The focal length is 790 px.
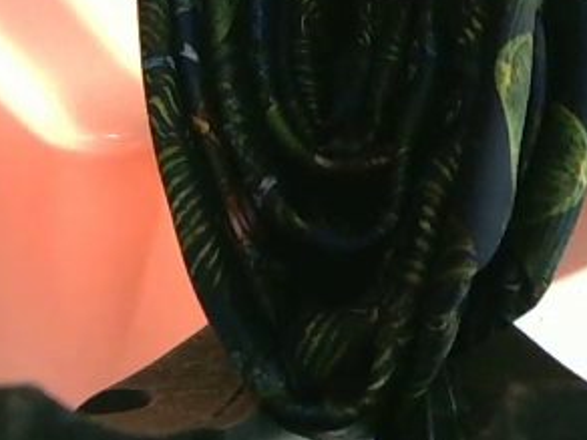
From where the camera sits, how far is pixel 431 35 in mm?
86

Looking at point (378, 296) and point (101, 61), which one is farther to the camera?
point (101, 61)

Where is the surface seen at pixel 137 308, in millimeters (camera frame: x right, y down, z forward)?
(-34, 19, 187)

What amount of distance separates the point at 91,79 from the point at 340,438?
0.432 ft

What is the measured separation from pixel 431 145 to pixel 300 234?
0.02 metres

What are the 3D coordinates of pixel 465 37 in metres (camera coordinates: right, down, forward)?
(0.019, -0.020, 0.083)

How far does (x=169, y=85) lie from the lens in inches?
3.48

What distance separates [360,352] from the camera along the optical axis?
0.275 feet

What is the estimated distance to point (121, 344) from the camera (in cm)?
18.1

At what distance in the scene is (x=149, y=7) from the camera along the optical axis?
3.50 inches

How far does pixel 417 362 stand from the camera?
0.267ft

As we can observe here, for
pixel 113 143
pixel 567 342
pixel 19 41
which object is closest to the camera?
pixel 19 41

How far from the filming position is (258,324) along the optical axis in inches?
3.40

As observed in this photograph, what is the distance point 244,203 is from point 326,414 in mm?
25

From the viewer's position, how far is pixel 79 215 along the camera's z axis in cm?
19.4

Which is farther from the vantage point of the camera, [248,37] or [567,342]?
[567,342]

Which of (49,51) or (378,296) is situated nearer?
(378,296)

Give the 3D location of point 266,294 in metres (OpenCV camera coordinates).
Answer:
(-0.003, 0.008, 0.088)

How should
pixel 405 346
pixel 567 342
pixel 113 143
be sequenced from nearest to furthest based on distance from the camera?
pixel 405 346 < pixel 113 143 < pixel 567 342

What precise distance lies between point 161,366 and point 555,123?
5.0 cm

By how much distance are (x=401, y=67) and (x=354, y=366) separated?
34 mm

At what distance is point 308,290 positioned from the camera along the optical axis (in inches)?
3.55

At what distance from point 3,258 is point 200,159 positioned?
0.291 ft
